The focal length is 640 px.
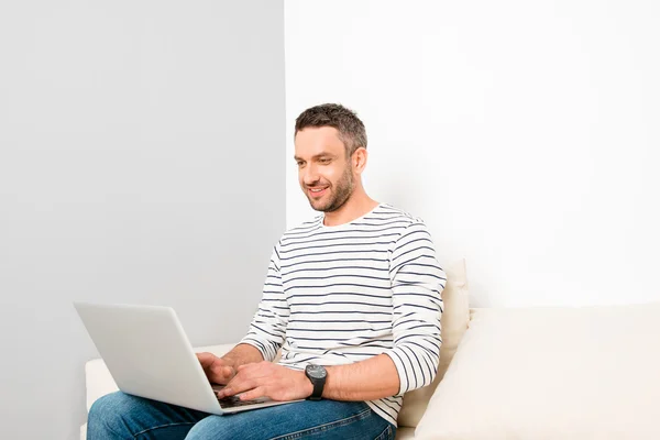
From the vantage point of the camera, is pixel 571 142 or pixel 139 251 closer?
pixel 571 142

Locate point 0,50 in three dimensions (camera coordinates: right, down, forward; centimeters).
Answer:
(-104, -54, 202)

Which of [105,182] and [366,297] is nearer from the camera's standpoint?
[366,297]

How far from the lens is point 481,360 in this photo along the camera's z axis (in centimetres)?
120

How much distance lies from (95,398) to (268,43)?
1499 millimetres

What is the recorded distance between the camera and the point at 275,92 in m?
2.58

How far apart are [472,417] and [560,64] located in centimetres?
86

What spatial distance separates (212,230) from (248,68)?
0.66 m

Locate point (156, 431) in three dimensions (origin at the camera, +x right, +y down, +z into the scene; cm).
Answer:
(-36, 44, 132)

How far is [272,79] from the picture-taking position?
8.46ft

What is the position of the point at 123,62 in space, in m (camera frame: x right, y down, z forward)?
(-0.72, -0.55, 2.23)

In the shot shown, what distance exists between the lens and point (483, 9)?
66.7 inches

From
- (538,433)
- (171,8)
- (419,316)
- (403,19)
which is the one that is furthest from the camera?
(171,8)

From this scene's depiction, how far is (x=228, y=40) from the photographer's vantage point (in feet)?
8.11

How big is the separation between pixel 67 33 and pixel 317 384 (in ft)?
5.08

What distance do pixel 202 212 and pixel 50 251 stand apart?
0.54 metres

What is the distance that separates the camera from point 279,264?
5.43 feet

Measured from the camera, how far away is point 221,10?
246 cm

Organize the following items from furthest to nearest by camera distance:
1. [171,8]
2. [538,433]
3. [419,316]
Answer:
[171,8]
[419,316]
[538,433]

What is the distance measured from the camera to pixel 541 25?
154cm

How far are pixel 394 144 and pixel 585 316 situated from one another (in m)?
0.97

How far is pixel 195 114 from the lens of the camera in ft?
7.77

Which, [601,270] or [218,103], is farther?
[218,103]
